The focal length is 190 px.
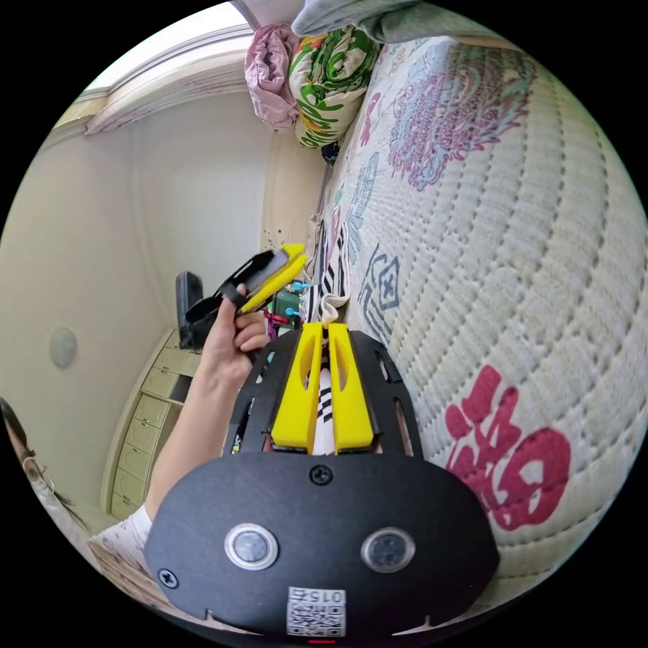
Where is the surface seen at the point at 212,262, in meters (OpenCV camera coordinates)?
(-1.859, -1.130, 2.816)

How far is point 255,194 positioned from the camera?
2.121m

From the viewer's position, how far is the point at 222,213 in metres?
2.277

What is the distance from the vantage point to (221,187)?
2000 mm

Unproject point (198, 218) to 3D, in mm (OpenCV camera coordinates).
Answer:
(-1893, -1701, 2281)

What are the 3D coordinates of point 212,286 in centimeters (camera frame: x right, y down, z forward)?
(-202.2, -77.8, 313.8)

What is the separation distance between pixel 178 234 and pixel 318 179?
2432mm

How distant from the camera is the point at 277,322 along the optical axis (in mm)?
3081

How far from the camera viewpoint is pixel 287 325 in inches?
121.24

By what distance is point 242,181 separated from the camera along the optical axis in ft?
6.472

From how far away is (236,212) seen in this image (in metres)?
2.287

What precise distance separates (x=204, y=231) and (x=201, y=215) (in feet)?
0.892

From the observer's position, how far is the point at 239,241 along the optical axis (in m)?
2.599

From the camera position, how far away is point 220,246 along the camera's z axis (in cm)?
264.4
